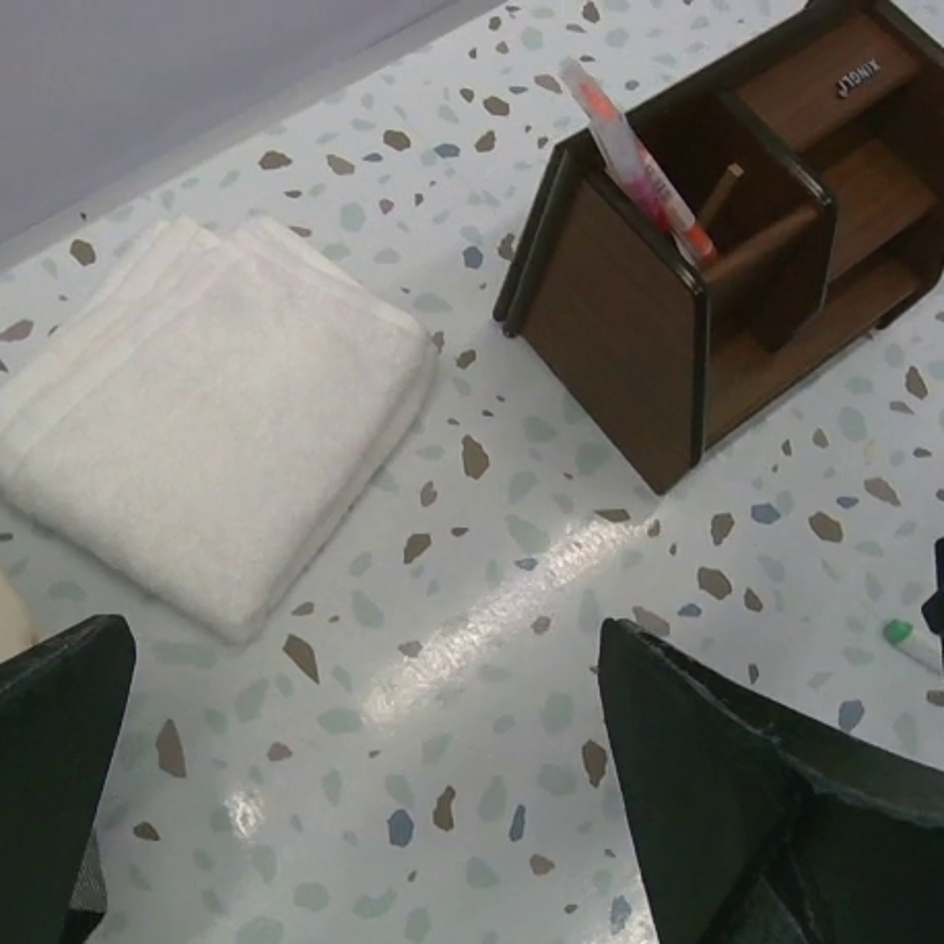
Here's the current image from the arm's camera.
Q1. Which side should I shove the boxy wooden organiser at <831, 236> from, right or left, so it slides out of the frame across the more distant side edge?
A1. right

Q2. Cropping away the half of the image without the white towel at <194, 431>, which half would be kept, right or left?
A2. left

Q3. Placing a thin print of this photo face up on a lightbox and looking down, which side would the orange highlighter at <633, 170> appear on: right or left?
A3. right

